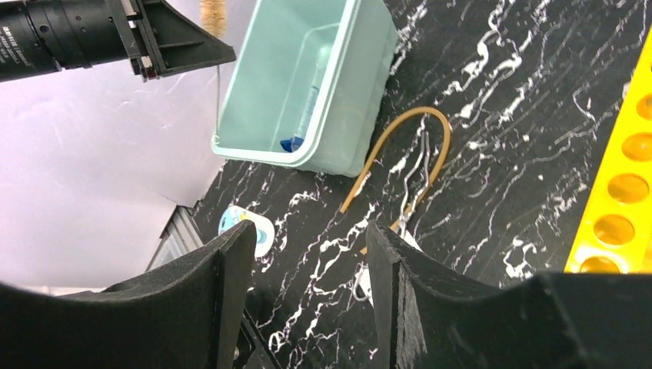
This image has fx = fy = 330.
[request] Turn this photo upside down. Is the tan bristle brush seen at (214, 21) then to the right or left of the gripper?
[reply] right
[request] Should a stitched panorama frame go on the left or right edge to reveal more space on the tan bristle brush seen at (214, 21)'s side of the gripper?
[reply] left
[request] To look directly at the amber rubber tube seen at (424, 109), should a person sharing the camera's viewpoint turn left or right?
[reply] right
